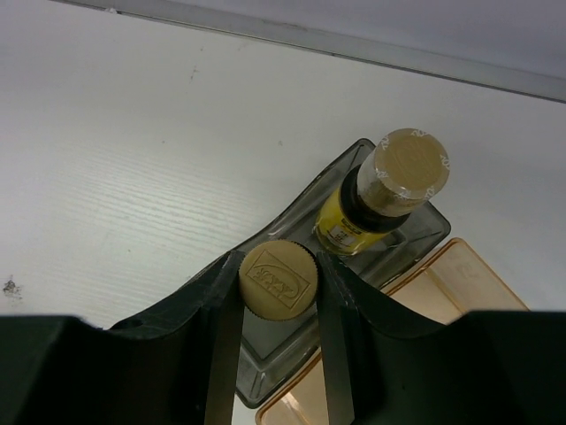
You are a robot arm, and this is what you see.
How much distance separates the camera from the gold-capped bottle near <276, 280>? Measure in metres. 0.116
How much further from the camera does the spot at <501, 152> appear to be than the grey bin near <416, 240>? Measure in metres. 0.063
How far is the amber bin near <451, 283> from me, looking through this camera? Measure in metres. 0.251
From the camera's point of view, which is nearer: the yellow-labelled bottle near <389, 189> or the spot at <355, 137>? yellow-labelled bottle near <389, 189>
